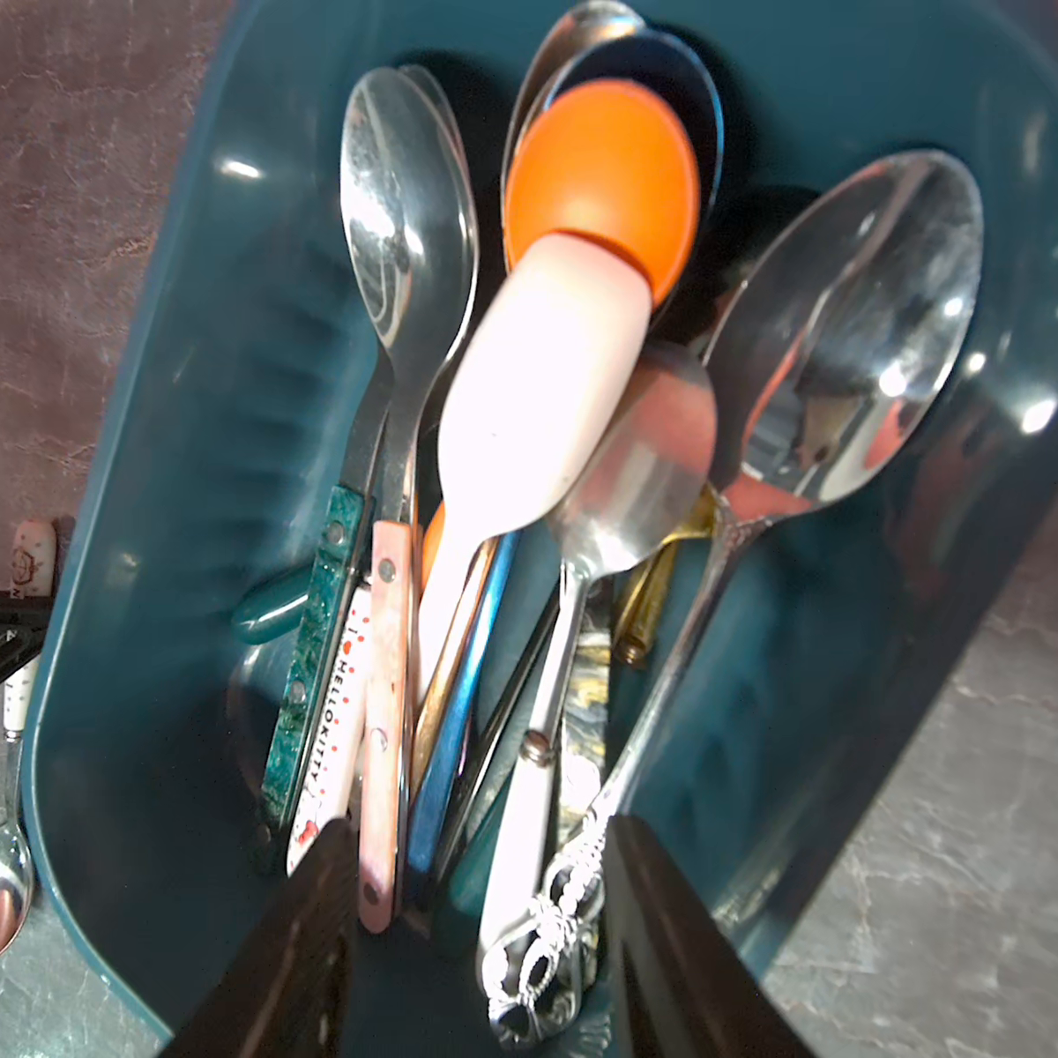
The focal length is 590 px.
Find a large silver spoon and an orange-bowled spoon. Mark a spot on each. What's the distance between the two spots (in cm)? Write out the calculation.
Large silver spoon: at (845, 319), depth ≈ 11.1 cm
Orange-bowled spoon: at (606, 174), depth ≈ 11.7 cm
Gap in the image plane ≈ 5.2 cm
Depth gap = 11.7 - 11.1 = 0.6 cm
Straight-line distance = sqrt(gap in the image plane^2 + depth gap^2) = sqrt(5.2^2 + 0.6^2) = 5.2 cm
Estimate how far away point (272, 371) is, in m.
0.168
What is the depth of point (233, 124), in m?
0.126
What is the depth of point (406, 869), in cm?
17.9
